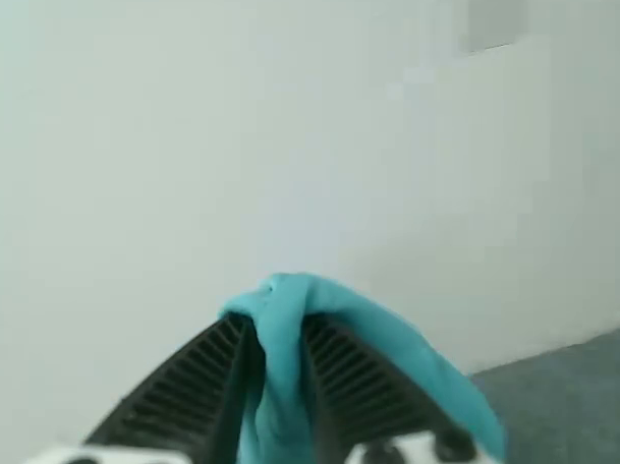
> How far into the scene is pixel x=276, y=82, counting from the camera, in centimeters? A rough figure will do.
39cm
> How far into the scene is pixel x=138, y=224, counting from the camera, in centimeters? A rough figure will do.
43cm
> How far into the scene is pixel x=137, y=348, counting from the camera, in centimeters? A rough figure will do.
47cm
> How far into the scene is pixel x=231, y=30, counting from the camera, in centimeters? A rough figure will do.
37cm
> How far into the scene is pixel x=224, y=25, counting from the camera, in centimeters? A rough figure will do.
36cm
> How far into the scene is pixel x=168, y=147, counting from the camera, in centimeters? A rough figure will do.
40cm
